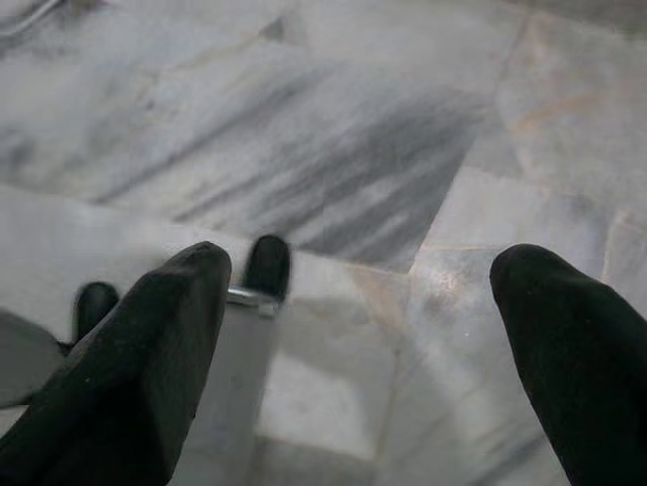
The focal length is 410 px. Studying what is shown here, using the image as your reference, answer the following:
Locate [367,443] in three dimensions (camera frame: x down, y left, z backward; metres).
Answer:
(0.317, -0.069, -0.633)

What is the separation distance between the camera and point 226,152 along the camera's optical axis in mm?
640

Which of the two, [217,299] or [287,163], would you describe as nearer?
[217,299]

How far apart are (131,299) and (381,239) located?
0.588 m

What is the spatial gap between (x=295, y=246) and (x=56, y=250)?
0.368m

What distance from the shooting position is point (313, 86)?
2.133 ft

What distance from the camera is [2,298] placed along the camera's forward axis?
0.619 m

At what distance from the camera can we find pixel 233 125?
2.108ft

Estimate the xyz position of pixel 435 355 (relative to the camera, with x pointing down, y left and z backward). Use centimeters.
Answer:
(18.3, -17.7, -64.3)

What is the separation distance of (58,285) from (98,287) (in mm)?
68

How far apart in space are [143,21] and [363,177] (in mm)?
428

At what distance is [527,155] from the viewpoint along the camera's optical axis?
26.11 inches

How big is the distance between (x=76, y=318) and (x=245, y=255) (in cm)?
26.8

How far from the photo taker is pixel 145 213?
632 millimetres

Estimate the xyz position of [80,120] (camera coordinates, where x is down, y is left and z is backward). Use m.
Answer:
(-0.186, 0.380, -0.635)

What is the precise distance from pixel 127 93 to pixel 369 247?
45.1cm

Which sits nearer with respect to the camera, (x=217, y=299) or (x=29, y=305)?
(x=217, y=299)

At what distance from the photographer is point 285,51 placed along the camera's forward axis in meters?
0.650

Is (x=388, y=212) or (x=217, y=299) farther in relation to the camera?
(x=388, y=212)

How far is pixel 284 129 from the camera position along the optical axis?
645 millimetres

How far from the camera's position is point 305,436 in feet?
2.056
